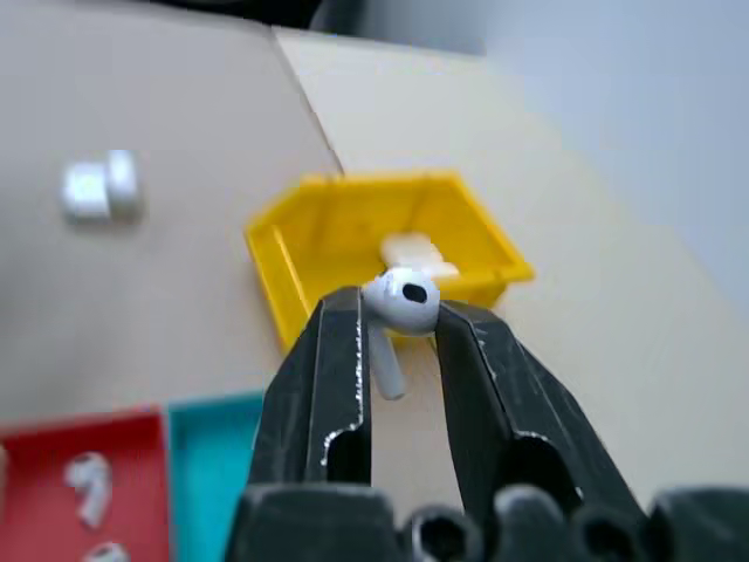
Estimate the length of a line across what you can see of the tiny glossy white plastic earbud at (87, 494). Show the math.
Real size ≈ 3.4 cm
Endpoints: (87, 453), (87, 525)
Apparent size = 525 − 453 = 72 px
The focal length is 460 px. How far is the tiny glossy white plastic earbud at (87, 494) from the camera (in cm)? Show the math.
Depth = focal length × real size ÷ apparent size = 460 × 3.4 ÷ 72 = 21.7 cm
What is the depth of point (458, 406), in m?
0.079
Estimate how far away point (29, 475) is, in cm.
22.0
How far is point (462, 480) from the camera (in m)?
0.075
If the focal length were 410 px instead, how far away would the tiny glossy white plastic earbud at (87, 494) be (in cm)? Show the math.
Depth = focal length × real size ÷ apparent size = 410 × 3.4 ÷ 72 = 19.4 cm
